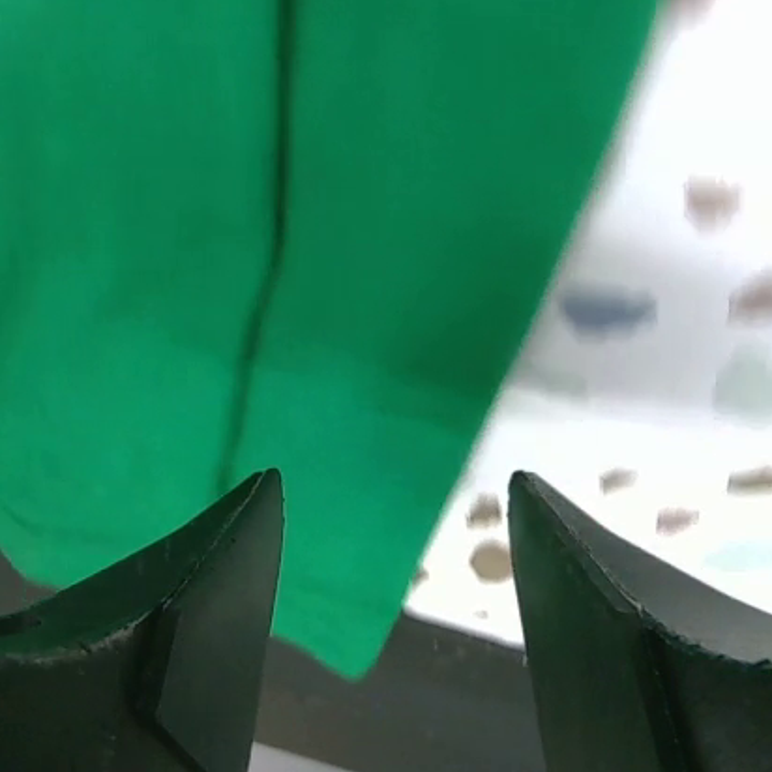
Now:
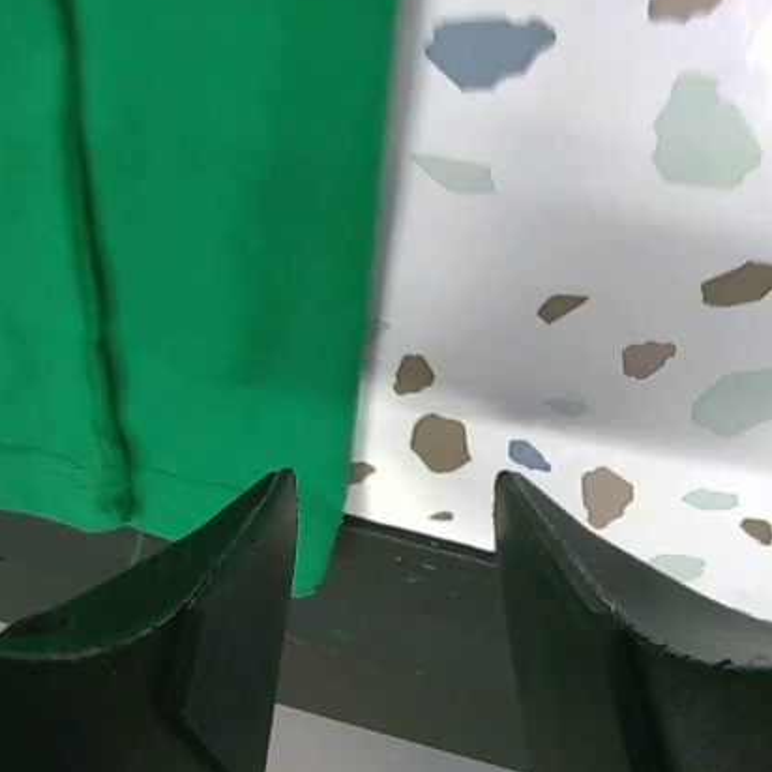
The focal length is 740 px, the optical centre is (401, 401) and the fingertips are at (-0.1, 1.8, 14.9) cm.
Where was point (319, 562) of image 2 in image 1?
[373, 649]
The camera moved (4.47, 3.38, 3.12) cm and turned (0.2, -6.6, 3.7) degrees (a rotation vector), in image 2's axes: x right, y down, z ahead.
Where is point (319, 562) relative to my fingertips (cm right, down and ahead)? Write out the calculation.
Match in image 1: (373, 649)
Lens distortion: small
With the camera's turn undone = (373, 649) rotated by (-0.2, 6.6, -3.7) degrees = (475, 651)
Disparity in x = 475 - 319 = 156 px
Pixels from centre = 475 - 401 = 74 px
Depth = (focal length * move right - pixels from centre * move ahead) / disparity = (740 * 4.47 - 74 * 3.12) / 156 = (3307.8 - 230.88) / 156 = 3076.92 / 156 = 19.7 cm
Right of the camera = (x - centre x) * depth / focal length = (319 - 401) * 19.7 / 740 = -2.2 cm
Down from the camera = (y - centre y) * depth / focal length = (562 - 401) * 19.7 / 740 = 4.3 cm
From the fingertips = (right, down, depth) - fingertips = (-2.2, 4.3, 19.7) - (-0.1, 1.8, 14.9) = (-2.1, 2.5, 4.8) cm
Would closing now pinch that exact spot? no
